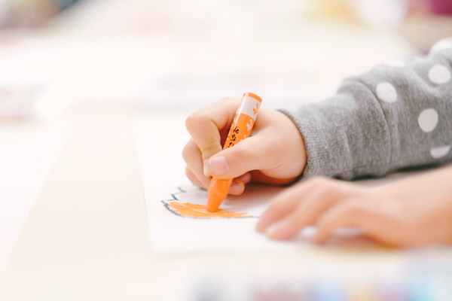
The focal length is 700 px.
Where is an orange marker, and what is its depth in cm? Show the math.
Location: (234, 138)
Edge pixels: (210, 211), (254, 94)
Size in the image = sqrt((254 - 210)^2 + (211 - 94)^2) = 125 px
Real size ≈ 8.0 cm
Distance = focal length * real size / size in the image = 700 * 8.0 / 125 = 44.8 cm
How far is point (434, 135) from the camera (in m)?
0.487
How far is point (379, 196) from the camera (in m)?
0.377
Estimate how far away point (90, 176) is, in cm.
51.0
